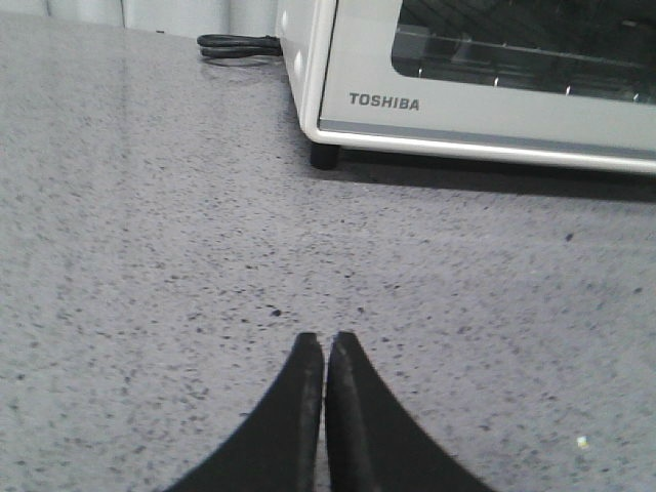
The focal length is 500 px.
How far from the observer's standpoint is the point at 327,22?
255mm

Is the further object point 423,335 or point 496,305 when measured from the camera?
point 496,305

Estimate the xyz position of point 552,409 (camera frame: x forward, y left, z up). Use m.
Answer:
(0.181, -0.080, -0.065)

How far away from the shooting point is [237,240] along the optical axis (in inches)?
9.56

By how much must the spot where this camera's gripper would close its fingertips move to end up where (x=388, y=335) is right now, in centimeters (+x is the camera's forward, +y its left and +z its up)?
(8.5, -2.4, -1.1)

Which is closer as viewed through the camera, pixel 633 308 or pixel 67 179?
pixel 633 308

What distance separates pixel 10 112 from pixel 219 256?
203mm

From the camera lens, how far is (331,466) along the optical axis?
10.0cm

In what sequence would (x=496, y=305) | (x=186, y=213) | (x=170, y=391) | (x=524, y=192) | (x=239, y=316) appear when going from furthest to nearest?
1. (x=524, y=192)
2. (x=186, y=213)
3. (x=496, y=305)
4. (x=239, y=316)
5. (x=170, y=391)

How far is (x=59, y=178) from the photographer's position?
0.269 m

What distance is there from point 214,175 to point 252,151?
4.3 cm

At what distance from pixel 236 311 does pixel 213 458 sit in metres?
0.138

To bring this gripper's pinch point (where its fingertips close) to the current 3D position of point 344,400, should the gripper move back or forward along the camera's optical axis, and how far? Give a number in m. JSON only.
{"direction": "back", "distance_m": 0.033}

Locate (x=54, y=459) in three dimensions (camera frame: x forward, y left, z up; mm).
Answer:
(144, 77, -66)

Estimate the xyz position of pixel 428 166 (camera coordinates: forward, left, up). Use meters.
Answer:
(0.339, -0.067, 0.040)

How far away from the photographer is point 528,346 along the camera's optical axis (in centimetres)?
20.6

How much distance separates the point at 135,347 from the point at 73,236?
0.078 metres

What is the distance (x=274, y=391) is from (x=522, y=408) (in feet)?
0.416

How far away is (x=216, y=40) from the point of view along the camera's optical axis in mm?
500

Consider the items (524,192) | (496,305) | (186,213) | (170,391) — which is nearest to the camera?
(170,391)

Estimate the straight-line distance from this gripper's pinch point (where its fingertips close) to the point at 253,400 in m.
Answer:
0.063

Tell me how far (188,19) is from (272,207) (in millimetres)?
363

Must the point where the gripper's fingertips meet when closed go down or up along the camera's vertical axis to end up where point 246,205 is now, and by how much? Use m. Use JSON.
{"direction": "up", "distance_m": 0.044}

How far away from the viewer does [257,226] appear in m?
0.255

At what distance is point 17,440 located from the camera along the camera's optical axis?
0.148 meters

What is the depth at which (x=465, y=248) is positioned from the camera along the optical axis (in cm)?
26.1
